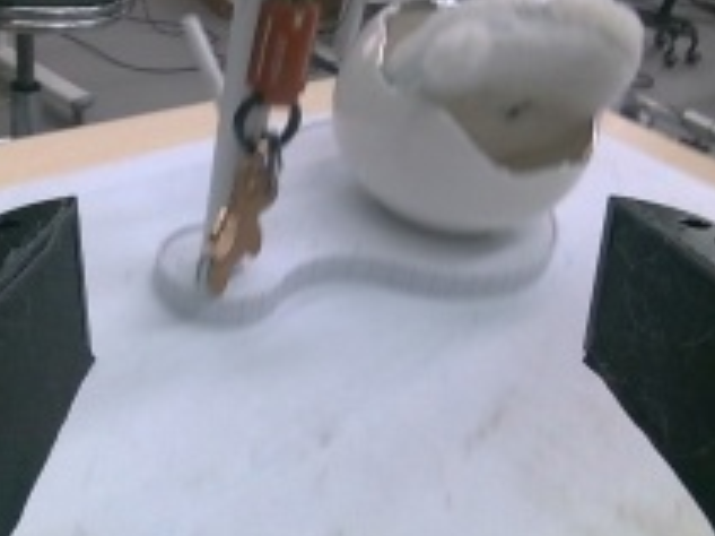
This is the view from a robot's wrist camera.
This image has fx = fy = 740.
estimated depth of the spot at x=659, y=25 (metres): 3.69
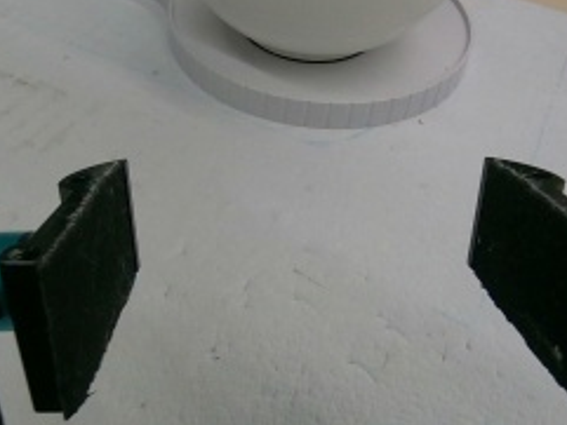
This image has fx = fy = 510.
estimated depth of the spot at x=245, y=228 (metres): 0.20
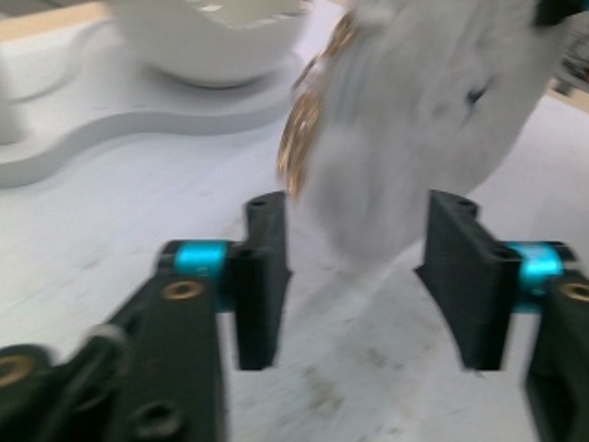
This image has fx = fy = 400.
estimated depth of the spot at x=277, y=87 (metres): 0.31
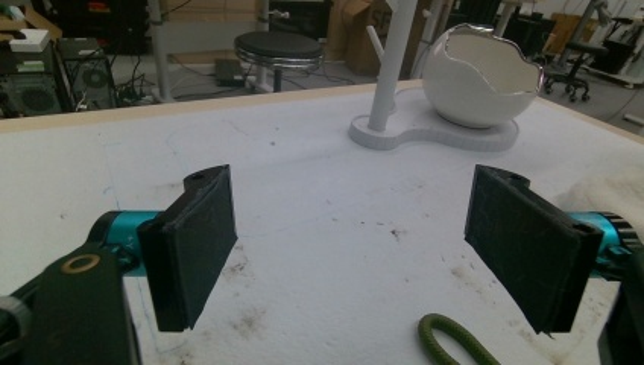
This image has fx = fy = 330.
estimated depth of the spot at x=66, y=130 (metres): 0.30
